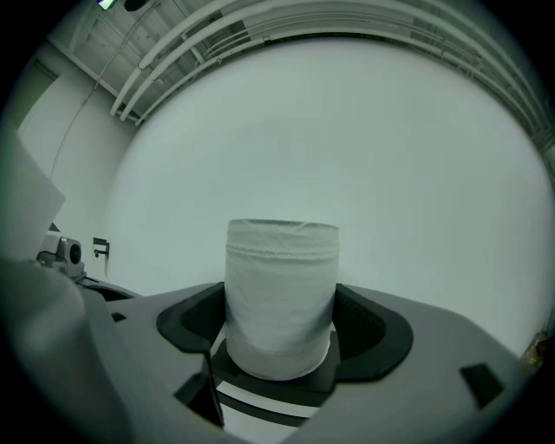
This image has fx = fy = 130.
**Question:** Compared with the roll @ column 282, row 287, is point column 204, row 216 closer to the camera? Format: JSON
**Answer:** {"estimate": false}

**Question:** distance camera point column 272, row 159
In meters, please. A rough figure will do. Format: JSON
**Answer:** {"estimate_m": 0.21}

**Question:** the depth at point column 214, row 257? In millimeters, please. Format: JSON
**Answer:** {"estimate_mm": 197}

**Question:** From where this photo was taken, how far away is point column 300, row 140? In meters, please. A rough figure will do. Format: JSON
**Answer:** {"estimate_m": 0.21}

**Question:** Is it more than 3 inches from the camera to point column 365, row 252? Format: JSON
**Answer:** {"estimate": true}

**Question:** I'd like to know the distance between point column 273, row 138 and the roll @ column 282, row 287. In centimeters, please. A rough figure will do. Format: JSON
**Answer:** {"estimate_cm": 26}

